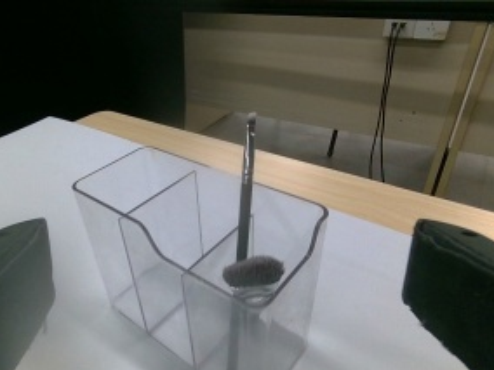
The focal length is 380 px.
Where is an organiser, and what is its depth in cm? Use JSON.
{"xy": [157, 202], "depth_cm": 20.7}
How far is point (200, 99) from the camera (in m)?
1.744
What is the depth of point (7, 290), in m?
0.071
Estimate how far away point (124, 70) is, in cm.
110.0
